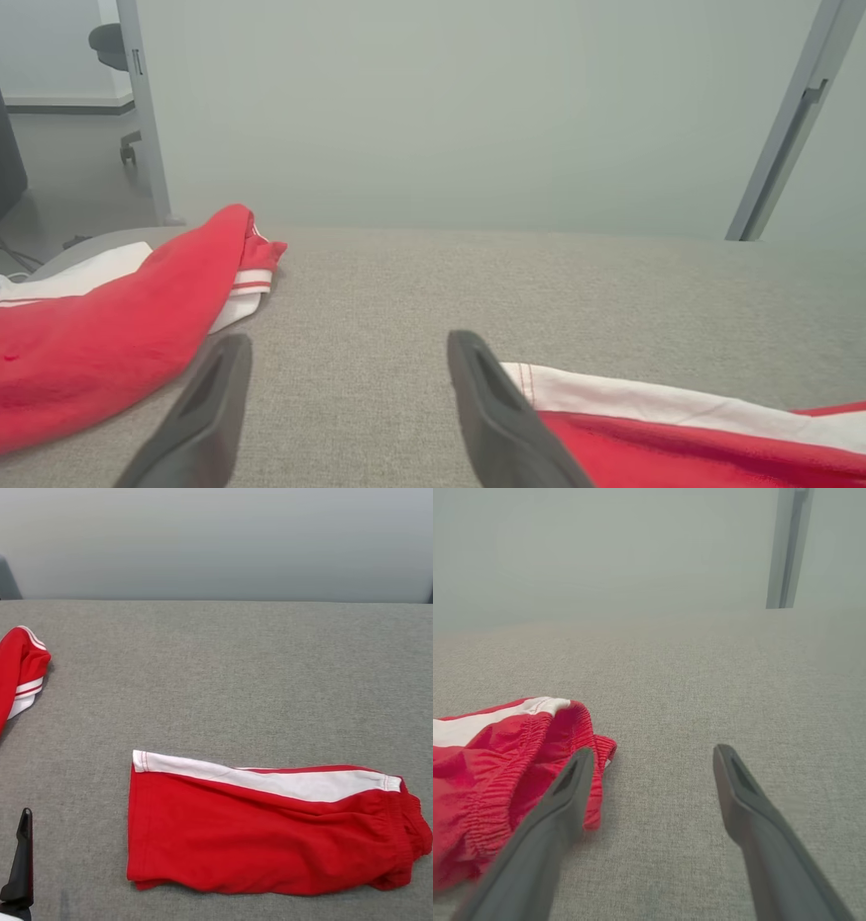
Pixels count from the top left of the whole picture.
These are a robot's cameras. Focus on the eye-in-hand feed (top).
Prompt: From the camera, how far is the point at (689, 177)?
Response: 89.1 centimetres.

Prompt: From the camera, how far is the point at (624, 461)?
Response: 26.1 centimetres.

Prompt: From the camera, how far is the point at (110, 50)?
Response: 144.8 centimetres.

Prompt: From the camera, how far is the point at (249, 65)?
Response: 74.9 centimetres.

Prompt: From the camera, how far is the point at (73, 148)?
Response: 202.0 centimetres.

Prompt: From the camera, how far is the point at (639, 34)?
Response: 78.9 centimetres.

